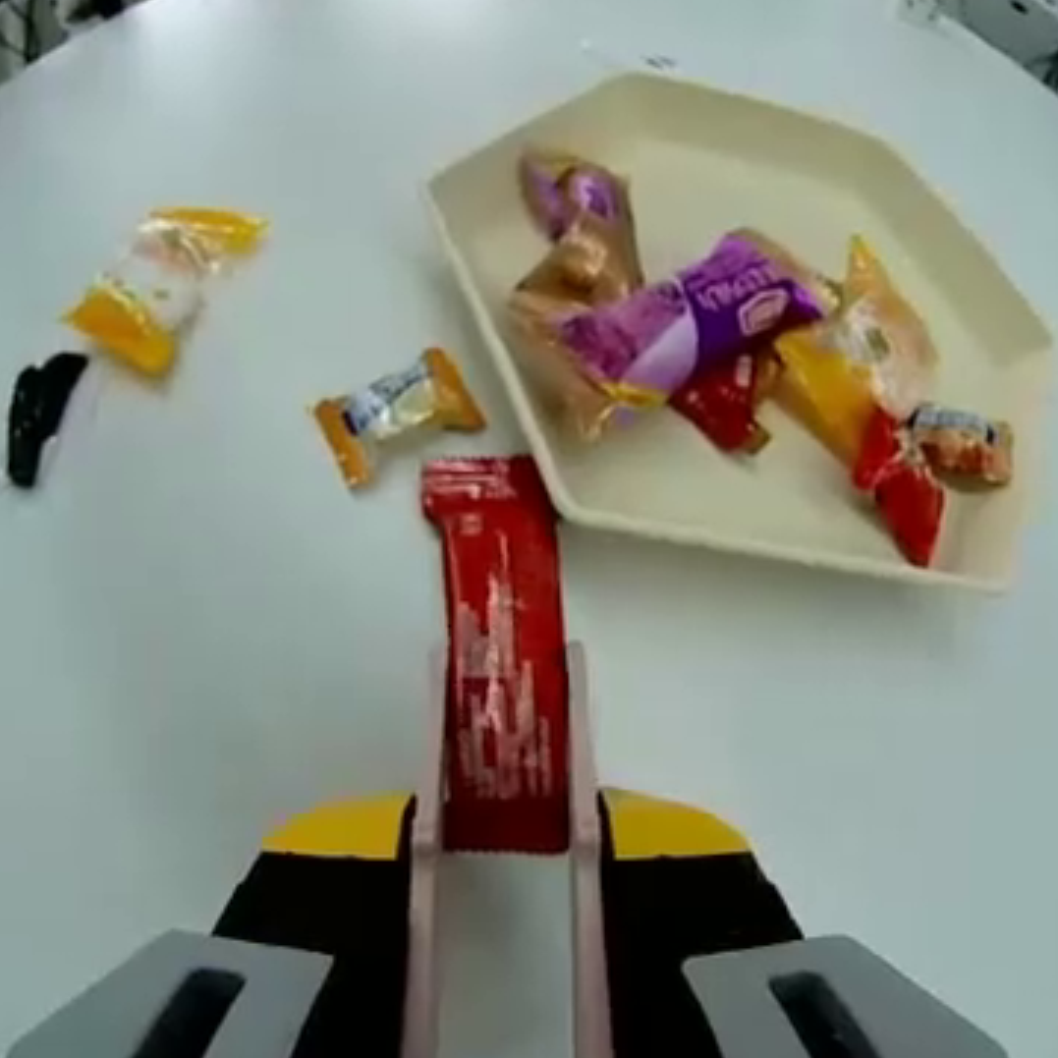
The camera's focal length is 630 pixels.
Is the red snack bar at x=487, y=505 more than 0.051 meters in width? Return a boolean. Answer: False
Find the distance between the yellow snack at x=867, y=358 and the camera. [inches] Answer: Roughly 6 inches
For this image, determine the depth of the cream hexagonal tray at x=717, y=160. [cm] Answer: Roughly 22 centimeters
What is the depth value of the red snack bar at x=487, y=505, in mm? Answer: Roughly 150 millimeters
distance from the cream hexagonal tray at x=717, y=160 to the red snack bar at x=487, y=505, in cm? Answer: Roughly 18 centimeters
